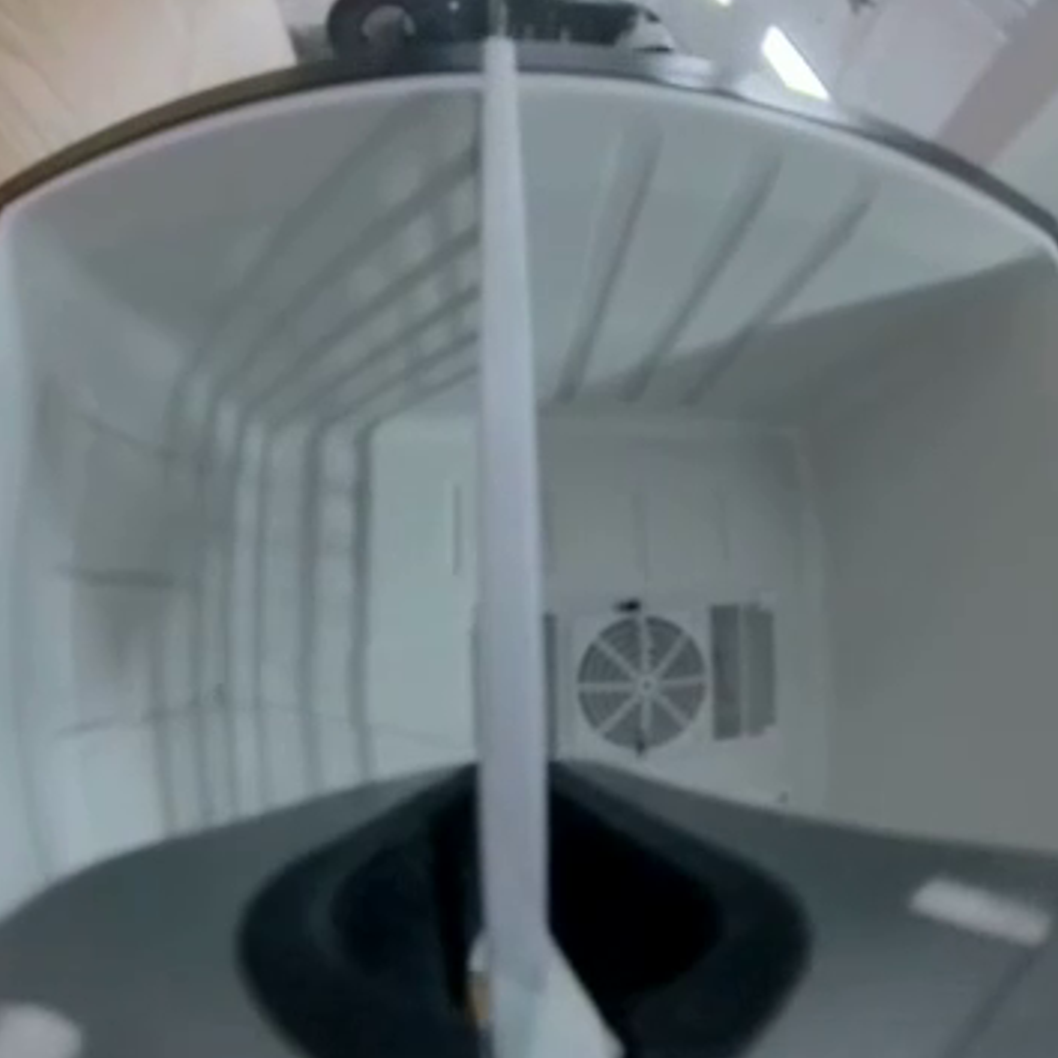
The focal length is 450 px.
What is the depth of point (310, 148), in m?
0.10
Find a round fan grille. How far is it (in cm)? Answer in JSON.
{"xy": [642, 669], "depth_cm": 26.3}
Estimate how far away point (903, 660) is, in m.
0.19
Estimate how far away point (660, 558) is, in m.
0.28
